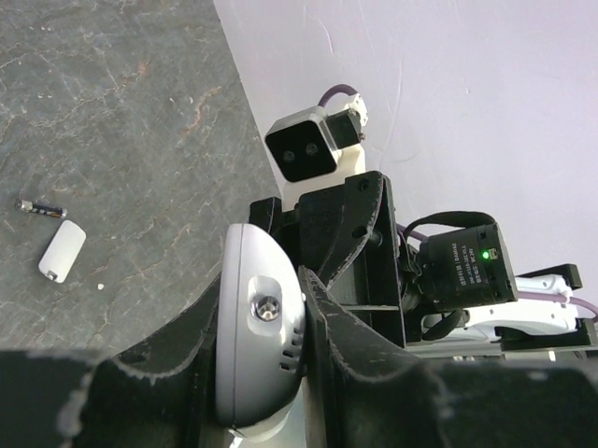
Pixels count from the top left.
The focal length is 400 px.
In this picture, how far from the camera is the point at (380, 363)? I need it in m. The estimated depth of the point at (380, 363) from the camera is 0.069 m.
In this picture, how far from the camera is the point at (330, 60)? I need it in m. The estimated depth of the point at (330, 60) from the camera is 0.759 m.
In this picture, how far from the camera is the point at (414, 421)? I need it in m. The estimated depth of the point at (414, 421) from the camera is 0.041 m.
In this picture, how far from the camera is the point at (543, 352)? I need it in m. The estimated depth of the point at (543, 352) from the camera is 0.498 m.
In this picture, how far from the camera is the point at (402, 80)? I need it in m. The estimated depth of the point at (402, 80) from the camera is 0.733 m.
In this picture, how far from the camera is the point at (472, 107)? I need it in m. The estimated depth of the point at (472, 107) from the camera is 0.713 m.
